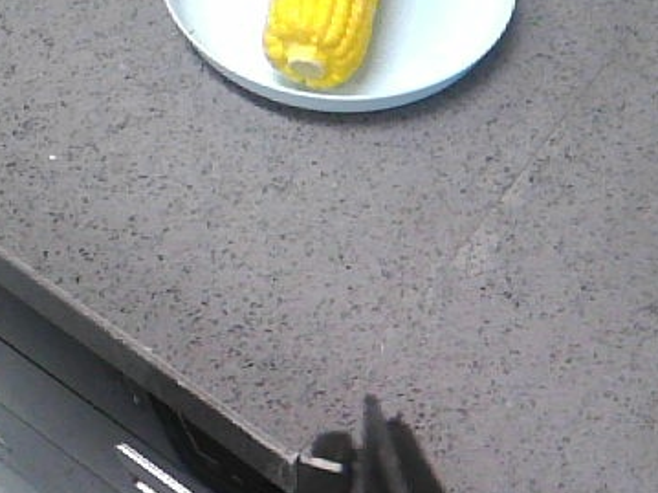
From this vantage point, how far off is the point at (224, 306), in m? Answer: 0.380
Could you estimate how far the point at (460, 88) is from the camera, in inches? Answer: 17.9
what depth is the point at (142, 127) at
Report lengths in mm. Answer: 431
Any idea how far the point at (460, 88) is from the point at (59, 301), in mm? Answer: 220
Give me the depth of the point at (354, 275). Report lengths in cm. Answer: 39.2
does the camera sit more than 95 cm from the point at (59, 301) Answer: no
